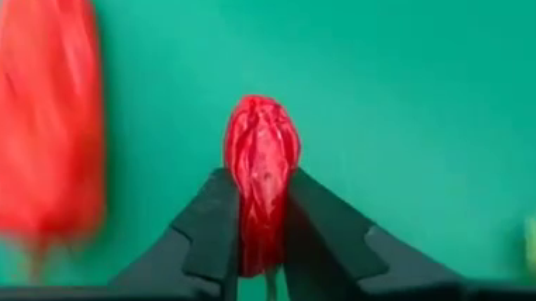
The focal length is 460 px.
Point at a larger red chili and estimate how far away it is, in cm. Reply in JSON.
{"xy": [44, 132], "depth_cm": 16.9}
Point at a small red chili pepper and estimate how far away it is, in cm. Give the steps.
Location: (262, 159)
Edge pixels: (243, 276), (269, 98)
Span in pixels = sqrt((269 - 243)^2 + (276 - 98)^2) = 180 px
Physical span: about 4.1 cm
Distance from the camera = focal length * physical span / span in pixels = 460 * 4.1 / 180 = 10.5 cm
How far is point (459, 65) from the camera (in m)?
0.166
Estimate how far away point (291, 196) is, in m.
0.087
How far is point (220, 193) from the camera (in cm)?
8.8
